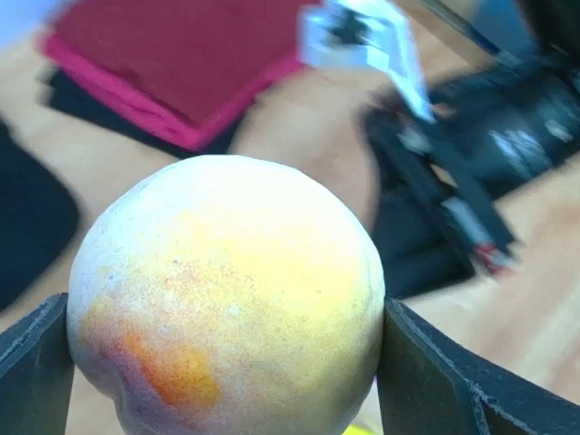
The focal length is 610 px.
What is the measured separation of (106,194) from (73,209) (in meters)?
0.039

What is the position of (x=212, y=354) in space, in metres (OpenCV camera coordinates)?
(-0.015, 0.026, 0.112)

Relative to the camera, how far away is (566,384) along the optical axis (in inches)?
23.23

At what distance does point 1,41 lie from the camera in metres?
0.627

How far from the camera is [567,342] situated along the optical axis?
23.95 inches

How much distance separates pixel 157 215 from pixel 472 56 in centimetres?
69.0

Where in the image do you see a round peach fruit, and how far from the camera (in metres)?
(226, 311), 0.113 metres

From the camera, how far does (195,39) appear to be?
62.0cm

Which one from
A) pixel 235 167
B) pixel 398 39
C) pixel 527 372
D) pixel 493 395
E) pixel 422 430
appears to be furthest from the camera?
pixel 527 372

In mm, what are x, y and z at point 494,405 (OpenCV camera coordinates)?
(28, 26, 86)

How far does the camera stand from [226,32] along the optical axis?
0.631m

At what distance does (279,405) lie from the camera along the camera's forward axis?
4.57 inches

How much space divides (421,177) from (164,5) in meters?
0.436

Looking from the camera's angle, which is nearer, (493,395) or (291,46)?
(493,395)

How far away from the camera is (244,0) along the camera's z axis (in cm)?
65.4

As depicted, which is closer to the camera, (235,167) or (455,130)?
(235,167)

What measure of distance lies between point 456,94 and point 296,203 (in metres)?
0.205

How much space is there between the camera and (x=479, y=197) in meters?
0.294
